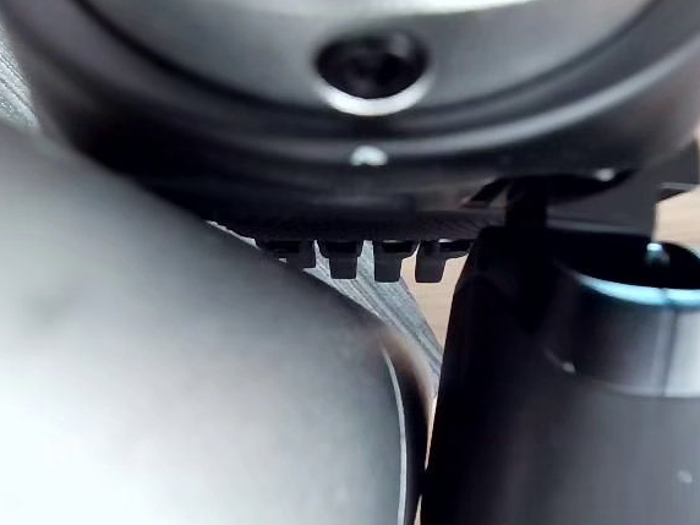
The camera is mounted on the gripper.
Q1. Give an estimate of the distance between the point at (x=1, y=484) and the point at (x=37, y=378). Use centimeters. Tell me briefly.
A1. Estimated: 1.0 cm.

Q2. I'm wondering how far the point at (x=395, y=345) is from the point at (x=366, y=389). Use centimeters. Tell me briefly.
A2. It's about 1.9 cm.

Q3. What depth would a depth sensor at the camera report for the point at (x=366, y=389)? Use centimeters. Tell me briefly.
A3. The depth is 6.4 cm.

